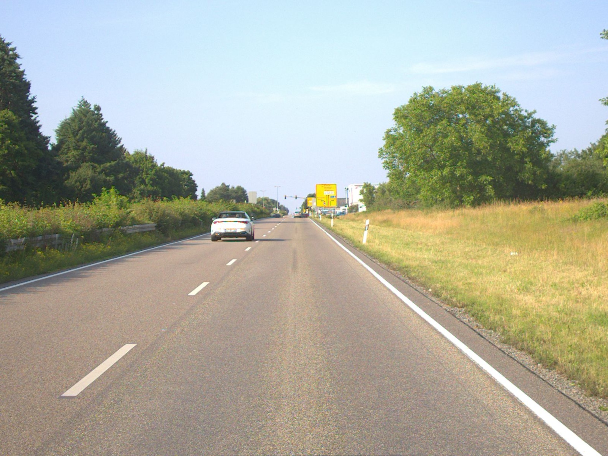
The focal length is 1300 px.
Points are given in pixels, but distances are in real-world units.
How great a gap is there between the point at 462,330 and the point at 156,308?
5.17 m

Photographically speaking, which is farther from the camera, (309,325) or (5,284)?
(5,284)

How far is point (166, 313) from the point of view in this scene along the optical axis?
730 inches

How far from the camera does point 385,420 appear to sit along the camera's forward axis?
30.7 feet

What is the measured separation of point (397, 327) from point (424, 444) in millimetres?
8072

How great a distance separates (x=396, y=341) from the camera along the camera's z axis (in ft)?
48.5

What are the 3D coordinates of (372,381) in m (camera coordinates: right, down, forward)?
(0.61, 1.35, 11.52)

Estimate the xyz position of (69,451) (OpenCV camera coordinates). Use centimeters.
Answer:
(-149, 141, 830)

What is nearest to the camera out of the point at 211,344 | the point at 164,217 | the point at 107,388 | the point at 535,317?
the point at 107,388

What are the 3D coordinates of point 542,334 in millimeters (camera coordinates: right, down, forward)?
(2884, 1282, 15702)

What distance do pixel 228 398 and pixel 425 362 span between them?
124 inches

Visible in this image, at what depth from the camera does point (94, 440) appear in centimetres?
850

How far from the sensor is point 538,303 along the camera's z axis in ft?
66.6

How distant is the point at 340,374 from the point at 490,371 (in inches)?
56.0

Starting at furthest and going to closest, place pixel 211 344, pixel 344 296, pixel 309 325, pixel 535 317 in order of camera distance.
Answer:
pixel 344 296 > pixel 535 317 > pixel 309 325 > pixel 211 344

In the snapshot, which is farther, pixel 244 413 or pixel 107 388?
pixel 107 388

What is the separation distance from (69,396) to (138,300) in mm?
10713

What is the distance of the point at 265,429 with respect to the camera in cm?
902

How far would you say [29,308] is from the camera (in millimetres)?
19560

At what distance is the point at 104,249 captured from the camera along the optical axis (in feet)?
123

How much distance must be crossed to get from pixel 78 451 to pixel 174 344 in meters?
6.15

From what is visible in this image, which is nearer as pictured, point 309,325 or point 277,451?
point 277,451

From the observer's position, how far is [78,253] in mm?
34483
